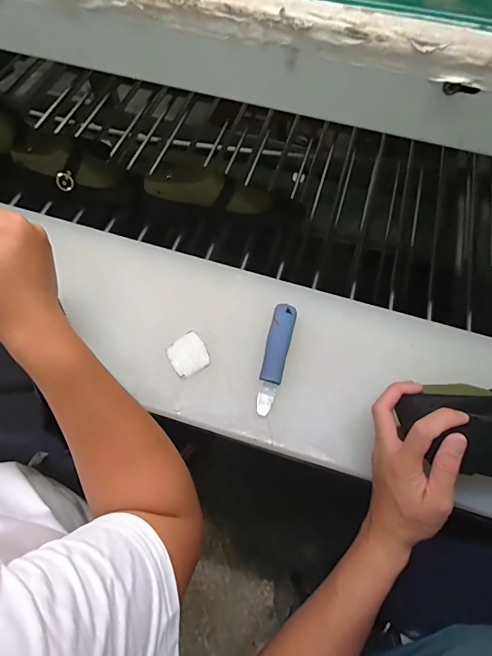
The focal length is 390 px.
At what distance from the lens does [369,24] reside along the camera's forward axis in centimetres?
33.1

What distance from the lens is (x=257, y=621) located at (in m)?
0.998

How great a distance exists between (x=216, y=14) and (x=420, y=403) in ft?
1.392

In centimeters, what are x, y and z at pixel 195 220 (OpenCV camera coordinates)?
(-10.1, -21.5, 77.4)

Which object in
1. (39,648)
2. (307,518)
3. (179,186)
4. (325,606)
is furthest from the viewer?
(307,518)

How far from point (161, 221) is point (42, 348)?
0.505m

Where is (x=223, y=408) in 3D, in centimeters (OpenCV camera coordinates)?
(-2.9, 10.2, 49.4)

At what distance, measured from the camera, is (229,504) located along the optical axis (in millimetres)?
1048

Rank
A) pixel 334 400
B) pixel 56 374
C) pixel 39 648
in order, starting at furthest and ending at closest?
pixel 334 400 > pixel 56 374 > pixel 39 648

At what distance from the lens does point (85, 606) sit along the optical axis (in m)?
0.219

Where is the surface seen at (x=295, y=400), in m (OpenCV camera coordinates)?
(0.064, 0.093, 0.499)

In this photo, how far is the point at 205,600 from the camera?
1023 millimetres

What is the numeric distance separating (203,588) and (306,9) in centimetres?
120.4

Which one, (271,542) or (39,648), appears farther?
(271,542)

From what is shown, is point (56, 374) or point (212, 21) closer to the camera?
point (56, 374)

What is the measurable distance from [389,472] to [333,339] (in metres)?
0.193

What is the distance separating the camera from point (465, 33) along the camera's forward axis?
321mm

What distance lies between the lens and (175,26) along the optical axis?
36.4cm

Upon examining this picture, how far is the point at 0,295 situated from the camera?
0.926 ft

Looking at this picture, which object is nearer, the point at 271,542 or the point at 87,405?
the point at 87,405

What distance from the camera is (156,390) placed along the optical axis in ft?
1.637

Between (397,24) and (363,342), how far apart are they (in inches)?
13.83

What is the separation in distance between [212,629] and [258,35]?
1.228 metres
